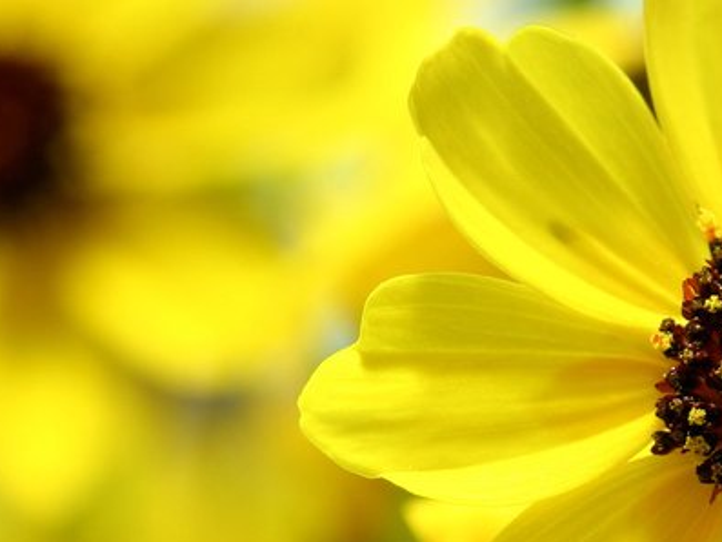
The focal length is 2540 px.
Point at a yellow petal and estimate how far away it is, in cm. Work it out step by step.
Position in the image: (482, 391)
Endpoints: (304, 391), (653, 395)
Size in pixels = √((653 − 304)² + (395 − 391)²) = 349 px
True size ≈ 1.4 cm
Depth = focal length × true size ÷ size in pixels = 2540 × 1.4 ÷ 349 = 10.2 cm
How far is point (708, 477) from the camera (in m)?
0.106
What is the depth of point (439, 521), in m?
0.117
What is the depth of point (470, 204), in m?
0.101
